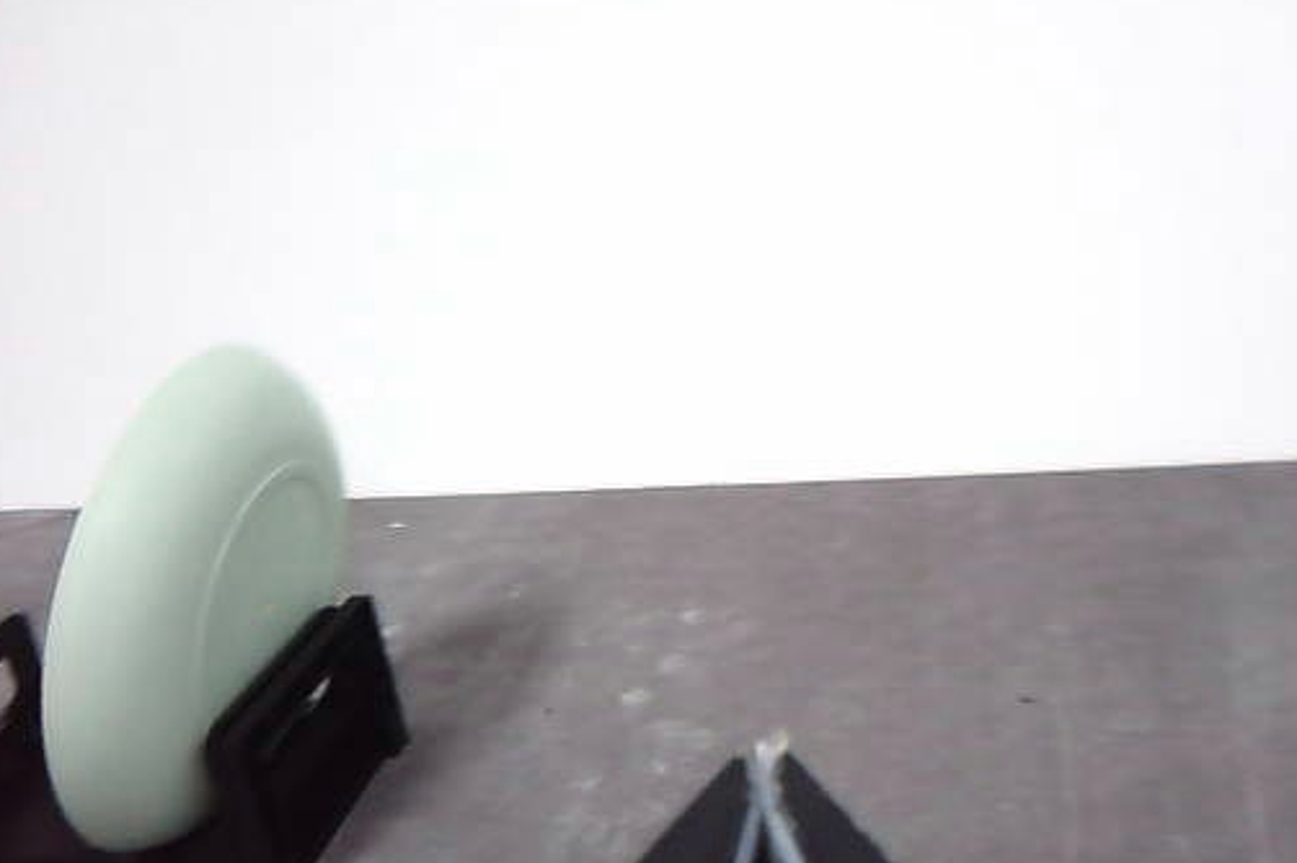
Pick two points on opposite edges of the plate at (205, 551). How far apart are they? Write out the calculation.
Physical span ≈ 17.1 cm
Edges: (59, 806), (302, 389)
Span in pixels = √((302 - 59)² + (806 - 389)²) = 483 px
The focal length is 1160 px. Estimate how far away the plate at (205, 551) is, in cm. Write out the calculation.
Depth = focal length · physical span / span in pixels = 1160 · 17.1 / 483 = 41.1 cm
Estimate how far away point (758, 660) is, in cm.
58.4
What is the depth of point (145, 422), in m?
0.37
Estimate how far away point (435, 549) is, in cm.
73.5
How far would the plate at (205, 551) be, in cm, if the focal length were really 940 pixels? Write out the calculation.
Depth = focal length · physical span / span in pixels = 940 · 17.1 / 483 = 33.3 cm
